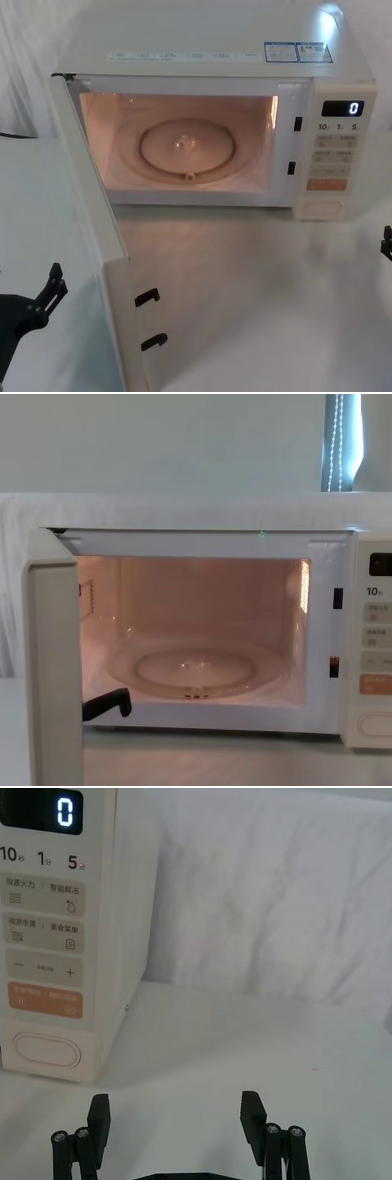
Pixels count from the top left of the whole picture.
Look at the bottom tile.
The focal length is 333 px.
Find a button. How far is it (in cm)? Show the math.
Position in the image: (49, 1049)
Edges: (13, 1043), (81, 1056)
Apparent size = √((81 − 13)² + (1056 − 1043)²) = 69 px
True size ≈ 5.7 cm
Distance = focal length × true size / apparent size = 333 × 5.7 / 69 = 27.5 cm
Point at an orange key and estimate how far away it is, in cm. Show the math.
Position in the image: (45, 1000)
Edges: (8, 994), (81, 1006)
Apparent size = √((81 − 8)² + (1006 − 994)²) = 74 px
True size ≈ 5.8 cm
Distance = focal length × true size / apparent size = 333 × 5.8 / 74 = 26.1 cm
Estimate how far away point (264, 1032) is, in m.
0.428
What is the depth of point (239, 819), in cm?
50.2
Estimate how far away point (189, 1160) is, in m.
0.242
